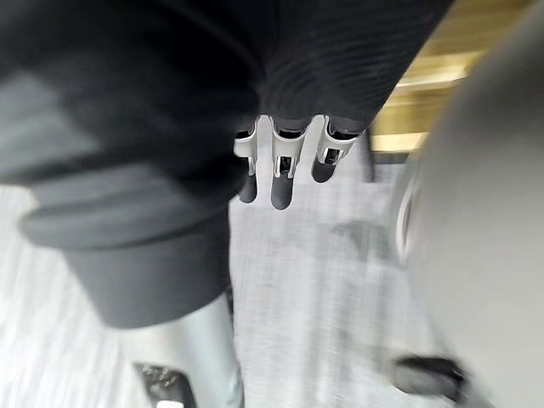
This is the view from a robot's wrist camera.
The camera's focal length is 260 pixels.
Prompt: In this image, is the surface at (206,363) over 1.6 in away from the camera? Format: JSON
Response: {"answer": true}

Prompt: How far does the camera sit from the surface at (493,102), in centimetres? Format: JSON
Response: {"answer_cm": 11.1}

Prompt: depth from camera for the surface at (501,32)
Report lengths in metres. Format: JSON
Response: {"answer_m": 0.269}

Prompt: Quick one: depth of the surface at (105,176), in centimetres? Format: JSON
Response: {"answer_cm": 4.5}

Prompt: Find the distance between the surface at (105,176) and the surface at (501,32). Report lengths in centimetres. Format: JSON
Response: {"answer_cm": 40.8}

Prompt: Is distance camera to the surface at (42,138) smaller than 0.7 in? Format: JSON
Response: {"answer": false}

